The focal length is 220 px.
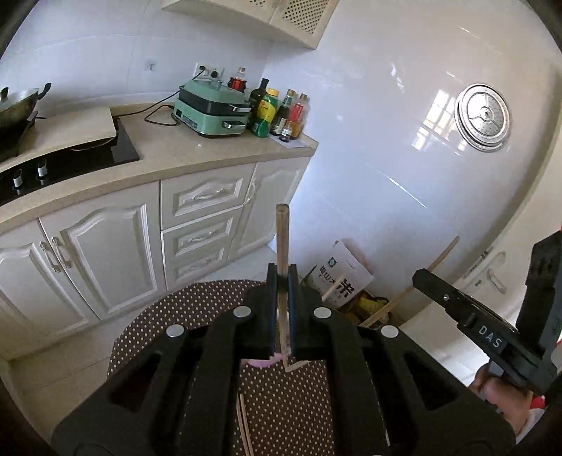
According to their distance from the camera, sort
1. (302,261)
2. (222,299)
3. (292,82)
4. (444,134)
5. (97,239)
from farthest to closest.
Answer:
(302,261) → (292,82) → (444,134) → (97,239) → (222,299)

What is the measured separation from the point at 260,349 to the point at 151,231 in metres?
0.73

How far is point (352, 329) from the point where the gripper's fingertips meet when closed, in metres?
0.07

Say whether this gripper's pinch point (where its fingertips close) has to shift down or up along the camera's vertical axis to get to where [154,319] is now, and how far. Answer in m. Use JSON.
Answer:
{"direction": "down", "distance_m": 0.157}

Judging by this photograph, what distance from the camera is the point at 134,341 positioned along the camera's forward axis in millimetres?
268

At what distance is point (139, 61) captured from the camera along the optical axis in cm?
61.1

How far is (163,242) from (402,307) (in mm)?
1246

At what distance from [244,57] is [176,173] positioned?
35.40 inches

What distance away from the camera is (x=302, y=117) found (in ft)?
3.61

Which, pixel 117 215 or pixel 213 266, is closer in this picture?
pixel 117 215

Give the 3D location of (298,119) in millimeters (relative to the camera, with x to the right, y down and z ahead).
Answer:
(87, -511, 1060)

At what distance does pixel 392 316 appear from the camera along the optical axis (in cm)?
107.0

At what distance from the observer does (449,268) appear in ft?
2.65

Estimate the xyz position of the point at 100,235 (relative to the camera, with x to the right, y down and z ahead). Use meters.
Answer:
(-0.542, 0.056, 0.479)

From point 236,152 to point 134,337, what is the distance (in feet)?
2.21

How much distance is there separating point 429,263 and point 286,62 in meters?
1.35

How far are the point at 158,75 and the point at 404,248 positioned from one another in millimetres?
1462

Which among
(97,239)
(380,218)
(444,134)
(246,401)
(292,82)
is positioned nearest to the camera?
(246,401)

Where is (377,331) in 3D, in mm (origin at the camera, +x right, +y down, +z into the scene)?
(34, 41, 65)

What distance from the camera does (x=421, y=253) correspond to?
35.13 inches

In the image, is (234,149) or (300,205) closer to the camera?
(234,149)

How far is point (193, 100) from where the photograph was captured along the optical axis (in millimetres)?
715

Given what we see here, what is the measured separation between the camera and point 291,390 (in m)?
0.30

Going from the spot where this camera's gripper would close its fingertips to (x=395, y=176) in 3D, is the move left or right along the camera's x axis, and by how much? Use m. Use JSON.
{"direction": "right", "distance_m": 0.521}

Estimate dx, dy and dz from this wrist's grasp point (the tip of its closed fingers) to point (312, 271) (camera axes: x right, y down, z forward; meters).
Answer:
(0.167, 0.268, 1.044)

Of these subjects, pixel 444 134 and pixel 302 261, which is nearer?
pixel 444 134

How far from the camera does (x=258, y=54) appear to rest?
1.04m
